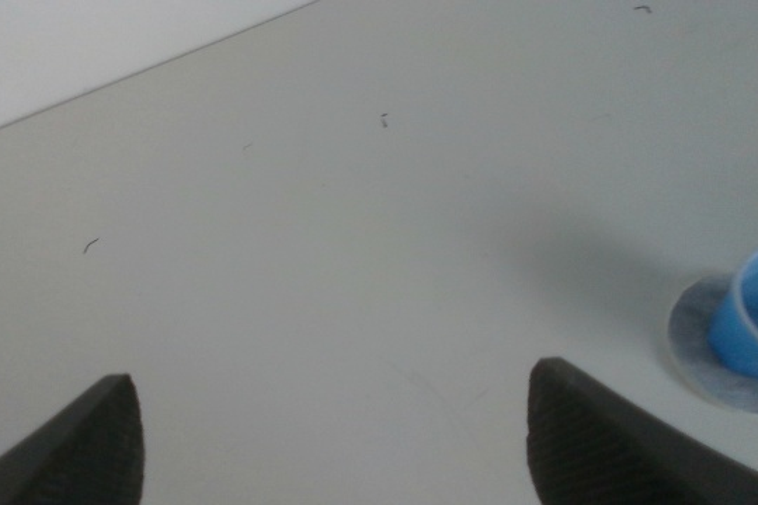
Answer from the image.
Is the cup at (739, 324) still farther away than 46 centimeters along the line the tool tip is pointing? Answer yes or no. -> No.
Measure the sideways offset of the cup at (739, 324) from the jaws. (Unit: cm) -> 22.4 right
